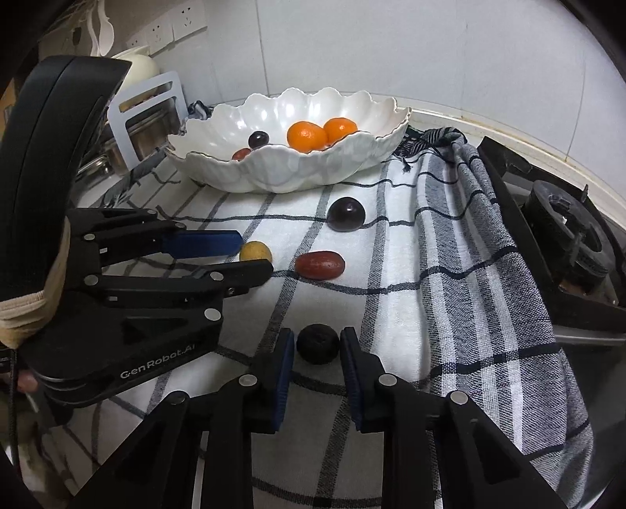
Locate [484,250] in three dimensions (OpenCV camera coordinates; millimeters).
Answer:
(114, -12, 134)

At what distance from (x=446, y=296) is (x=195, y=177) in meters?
0.23

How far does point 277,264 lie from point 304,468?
5.15 inches

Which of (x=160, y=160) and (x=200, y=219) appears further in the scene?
(x=160, y=160)

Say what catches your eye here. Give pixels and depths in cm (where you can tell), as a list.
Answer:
- wrinkled black fruit [317, 343]: 12.1 cm
- stove [563, 235]

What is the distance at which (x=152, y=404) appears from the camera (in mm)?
106

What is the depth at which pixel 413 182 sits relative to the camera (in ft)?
0.75

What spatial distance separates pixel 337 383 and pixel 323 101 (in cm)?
38.6

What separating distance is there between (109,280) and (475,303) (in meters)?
0.19

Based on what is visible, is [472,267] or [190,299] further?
[472,267]

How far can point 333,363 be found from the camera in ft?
0.40

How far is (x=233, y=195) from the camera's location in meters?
0.23

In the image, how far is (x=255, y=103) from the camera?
31.3 cm

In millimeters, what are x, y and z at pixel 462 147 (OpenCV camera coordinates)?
(162, -135, 207)

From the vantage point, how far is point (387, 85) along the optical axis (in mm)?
296

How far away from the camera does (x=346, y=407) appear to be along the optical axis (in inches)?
4.22

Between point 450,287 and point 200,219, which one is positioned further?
point 200,219

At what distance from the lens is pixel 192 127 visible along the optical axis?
0.840ft
